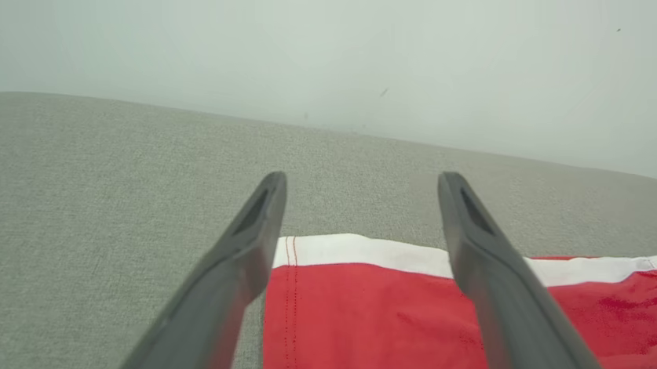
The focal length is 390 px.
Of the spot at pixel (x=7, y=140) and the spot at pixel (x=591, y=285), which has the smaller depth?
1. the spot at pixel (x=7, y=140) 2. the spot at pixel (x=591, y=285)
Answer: 2. the spot at pixel (x=591, y=285)
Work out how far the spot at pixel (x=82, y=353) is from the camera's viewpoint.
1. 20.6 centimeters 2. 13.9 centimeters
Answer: 1. 20.6 centimeters
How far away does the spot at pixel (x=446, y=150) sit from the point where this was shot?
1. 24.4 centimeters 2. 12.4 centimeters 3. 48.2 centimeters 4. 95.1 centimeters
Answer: 3. 48.2 centimeters
